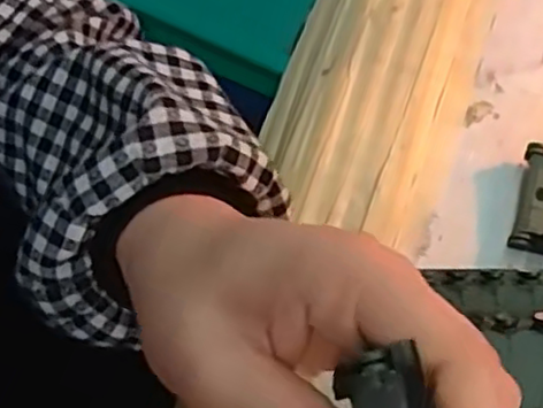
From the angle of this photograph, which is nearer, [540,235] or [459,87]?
[540,235]

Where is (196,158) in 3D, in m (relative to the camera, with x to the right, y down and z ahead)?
(-0.023, -0.014, 0.246)

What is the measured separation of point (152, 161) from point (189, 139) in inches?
0.53

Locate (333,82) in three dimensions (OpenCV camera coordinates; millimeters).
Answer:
(26, -51, 327)

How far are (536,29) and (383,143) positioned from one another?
9.2cm

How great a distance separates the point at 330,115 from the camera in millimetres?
320

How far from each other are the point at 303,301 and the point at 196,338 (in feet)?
0.101

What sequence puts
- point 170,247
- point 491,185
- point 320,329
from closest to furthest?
point 320,329 < point 170,247 < point 491,185

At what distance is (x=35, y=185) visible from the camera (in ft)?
0.989

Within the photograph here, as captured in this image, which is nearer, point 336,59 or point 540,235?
point 540,235

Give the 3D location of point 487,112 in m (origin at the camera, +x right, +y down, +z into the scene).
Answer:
(0.092, -0.039, 0.330)

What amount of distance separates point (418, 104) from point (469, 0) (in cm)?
5.9

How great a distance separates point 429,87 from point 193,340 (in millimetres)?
175

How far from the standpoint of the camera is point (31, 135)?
29.7 centimetres

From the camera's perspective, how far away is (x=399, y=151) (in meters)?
0.317

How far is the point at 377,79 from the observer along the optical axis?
32.7cm

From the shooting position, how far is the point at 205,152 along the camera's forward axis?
0.809 ft

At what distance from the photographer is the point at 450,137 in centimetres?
32.4

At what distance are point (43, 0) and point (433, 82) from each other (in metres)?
0.168

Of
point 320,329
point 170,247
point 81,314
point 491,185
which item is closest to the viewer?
point 320,329

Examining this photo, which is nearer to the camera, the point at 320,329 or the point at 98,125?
the point at 320,329

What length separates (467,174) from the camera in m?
0.317

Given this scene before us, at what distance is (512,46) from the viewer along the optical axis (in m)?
0.340
